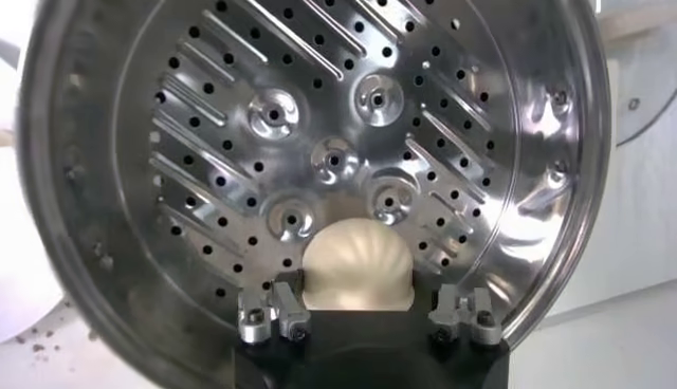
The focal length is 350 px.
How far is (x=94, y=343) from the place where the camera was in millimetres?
386

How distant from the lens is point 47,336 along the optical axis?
37.6 cm

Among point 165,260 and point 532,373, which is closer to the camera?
point 165,260

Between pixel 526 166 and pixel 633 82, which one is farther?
pixel 633 82

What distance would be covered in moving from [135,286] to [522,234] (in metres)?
0.256

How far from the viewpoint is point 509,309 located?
222mm

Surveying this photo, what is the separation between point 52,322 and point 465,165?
1.489 feet

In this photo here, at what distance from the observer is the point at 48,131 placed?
154 mm

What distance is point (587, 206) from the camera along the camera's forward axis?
20.1cm

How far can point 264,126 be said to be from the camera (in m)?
0.229

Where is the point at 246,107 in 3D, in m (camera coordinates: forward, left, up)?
(0.224, 0.062, 0.058)

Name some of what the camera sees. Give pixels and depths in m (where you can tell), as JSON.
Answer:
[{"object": "perforated floor", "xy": [212, 159], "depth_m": 0.229}, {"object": "baozi", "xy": [355, 264]}]

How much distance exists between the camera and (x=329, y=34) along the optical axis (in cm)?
22.3

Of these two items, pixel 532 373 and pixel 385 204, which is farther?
pixel 532 373

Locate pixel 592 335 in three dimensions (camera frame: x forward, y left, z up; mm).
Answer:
(445, -325, -181)

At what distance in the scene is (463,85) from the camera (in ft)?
0.808

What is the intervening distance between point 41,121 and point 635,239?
643mm

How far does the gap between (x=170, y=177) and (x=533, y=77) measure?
252 millimetres
